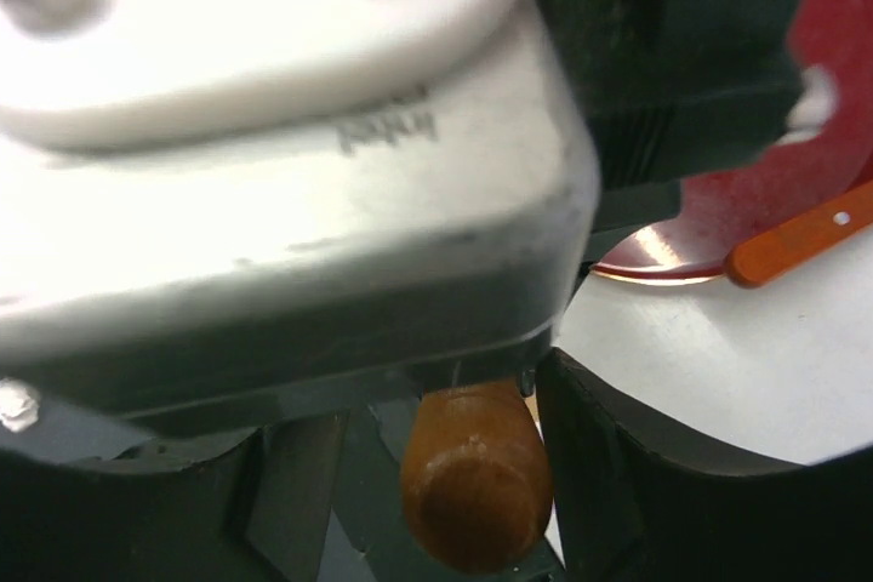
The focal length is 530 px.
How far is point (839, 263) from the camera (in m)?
0.332
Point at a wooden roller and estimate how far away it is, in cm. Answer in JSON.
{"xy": [477, 484], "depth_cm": 8.6}
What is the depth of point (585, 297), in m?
0.379
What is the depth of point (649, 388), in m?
0.357
